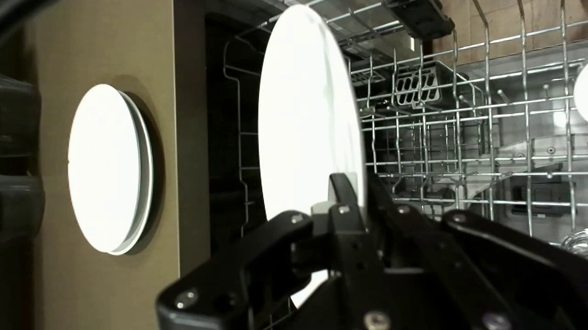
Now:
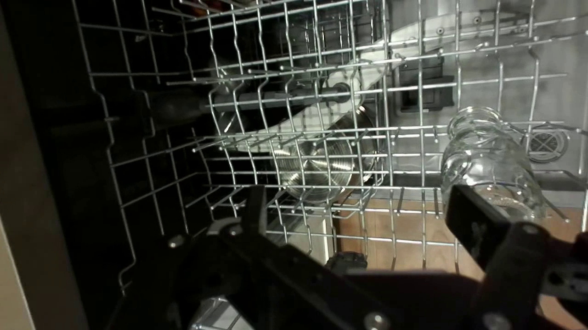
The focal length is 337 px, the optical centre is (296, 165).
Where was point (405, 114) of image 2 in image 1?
[516, 217]
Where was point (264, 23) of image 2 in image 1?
[376, 132]
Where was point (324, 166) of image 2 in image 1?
hidden
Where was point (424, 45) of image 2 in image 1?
[534, 162]
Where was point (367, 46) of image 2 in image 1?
[473, 158]
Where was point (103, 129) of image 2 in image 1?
[241, 210]
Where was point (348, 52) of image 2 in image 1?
[454, 162]
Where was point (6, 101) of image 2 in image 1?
[198, 194]
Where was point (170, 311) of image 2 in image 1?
on the gripper
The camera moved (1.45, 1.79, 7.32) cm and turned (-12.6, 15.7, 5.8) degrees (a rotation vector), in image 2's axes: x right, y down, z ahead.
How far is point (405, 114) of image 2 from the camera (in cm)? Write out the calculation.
Same point in image 1: (516, 217)
Lens distortion: small
Corrected for the turn = (516, 217) rotated by (12.6, -15.7, -5.8) degrees = (401, 125)
Disparity in y = 125 - 114 = 11 px
Pixels from centre = 125 - 165 = -40 px
Depth = (focal length * move down - pixels from centre * move ahead) / disparity = (337 * 1.79 - (-40) * 7.32) / 11 = (603.23 - (-292.8)) / 11 = 896.03 / 11 = 81.5 cm
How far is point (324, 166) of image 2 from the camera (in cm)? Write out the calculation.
Same point in image 1: hidden, so can't triangulate
Estimated depth ≈ 51.9 cm
